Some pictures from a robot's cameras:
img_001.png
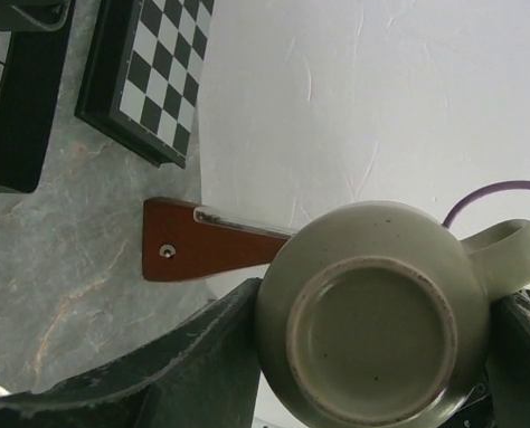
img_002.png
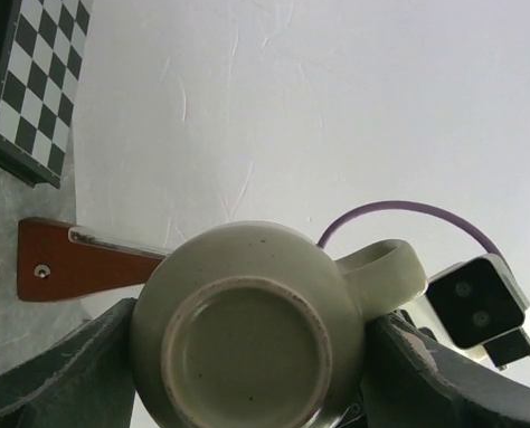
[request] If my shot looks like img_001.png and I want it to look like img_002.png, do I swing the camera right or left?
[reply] Right.
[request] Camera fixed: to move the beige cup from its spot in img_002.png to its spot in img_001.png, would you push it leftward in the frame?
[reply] No.
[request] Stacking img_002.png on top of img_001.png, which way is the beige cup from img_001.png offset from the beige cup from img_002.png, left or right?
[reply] Right.
